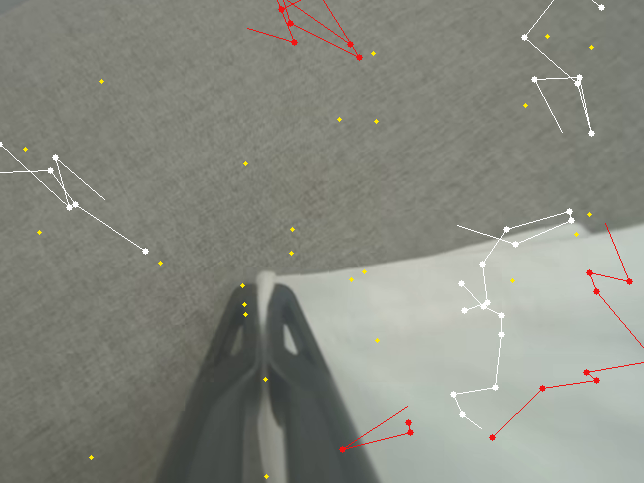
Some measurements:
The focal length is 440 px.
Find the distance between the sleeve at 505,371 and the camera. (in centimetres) About 12 centimeters
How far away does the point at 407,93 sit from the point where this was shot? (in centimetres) About 14 centimeters
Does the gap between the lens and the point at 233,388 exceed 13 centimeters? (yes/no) No
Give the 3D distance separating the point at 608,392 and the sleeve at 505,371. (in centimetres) About 3 centimeters
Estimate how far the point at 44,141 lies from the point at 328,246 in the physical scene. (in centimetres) About 9 centimeters
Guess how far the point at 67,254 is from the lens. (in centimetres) About 11 centimeters
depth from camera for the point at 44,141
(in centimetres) About 12 centimeters
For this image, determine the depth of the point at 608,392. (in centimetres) About 12 centimeters
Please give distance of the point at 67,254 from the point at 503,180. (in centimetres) About 12 centimeters
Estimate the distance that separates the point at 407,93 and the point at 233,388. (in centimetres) About 11 centimeters
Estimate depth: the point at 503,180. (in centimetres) About 14 centimeters
